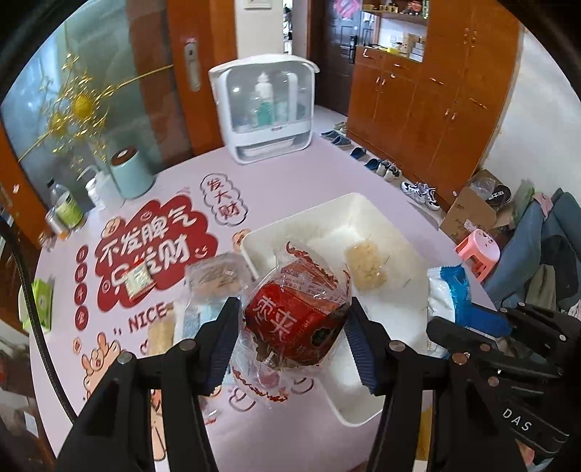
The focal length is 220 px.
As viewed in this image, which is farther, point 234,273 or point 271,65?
point 271,65

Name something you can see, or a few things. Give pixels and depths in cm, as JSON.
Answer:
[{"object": "round pink printed bench", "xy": [291, 174], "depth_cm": 57.9}]

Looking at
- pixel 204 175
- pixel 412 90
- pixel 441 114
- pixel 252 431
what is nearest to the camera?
pixel 252 431

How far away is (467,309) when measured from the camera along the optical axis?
116mm

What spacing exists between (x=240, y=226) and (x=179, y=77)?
0.494 meters

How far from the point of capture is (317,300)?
99 mm

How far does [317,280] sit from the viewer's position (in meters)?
0.107

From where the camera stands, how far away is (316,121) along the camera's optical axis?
2.451m

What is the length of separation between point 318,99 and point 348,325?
11.771ft

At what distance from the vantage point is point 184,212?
501 millimetres

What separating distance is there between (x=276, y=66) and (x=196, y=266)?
52.3 centimetres

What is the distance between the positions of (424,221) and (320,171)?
1.011 ft

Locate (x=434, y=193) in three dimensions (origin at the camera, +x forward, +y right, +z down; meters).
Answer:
(1.551, 1.216, -0.442)

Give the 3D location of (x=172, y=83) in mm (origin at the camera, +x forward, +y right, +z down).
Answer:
(459, -343, -477)

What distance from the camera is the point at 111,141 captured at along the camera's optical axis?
1.532 feet

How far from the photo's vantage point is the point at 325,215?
410 mm

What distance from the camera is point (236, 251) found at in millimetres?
435

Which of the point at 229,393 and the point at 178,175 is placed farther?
the point at 178,175
